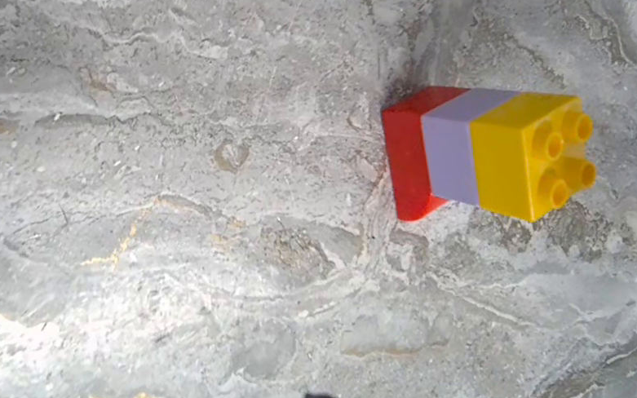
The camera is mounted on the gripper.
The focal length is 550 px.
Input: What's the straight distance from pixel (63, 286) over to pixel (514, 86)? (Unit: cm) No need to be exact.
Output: approximately 23 centimetres
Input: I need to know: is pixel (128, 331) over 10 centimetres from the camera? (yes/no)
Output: yes
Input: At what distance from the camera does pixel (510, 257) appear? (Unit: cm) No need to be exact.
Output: approximately 32 centimetres
